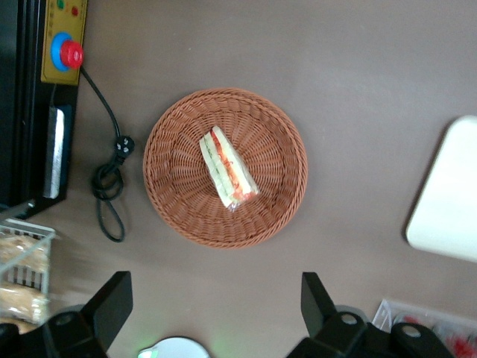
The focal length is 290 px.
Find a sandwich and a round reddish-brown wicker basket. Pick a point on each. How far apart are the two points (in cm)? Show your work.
Sandwich: at (227, 168), depth ≈ 46.9 cm
Round reddish-brown wicker basket: at (179, 186), depth ≈ 56.7 cm
Gap in the image plane ≈ 10.4 cm
Depth gap = 56.7 - 46.9 = 9.8 cm
Straight-line distance = √(gap in the image plane² + depth gap²) = √(10.4² + 9.8²) = 14.3 cm
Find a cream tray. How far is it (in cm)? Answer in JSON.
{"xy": [448, 201], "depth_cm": 56.7}
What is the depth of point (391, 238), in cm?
59.6
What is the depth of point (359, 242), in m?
0.601
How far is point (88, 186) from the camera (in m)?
0.587
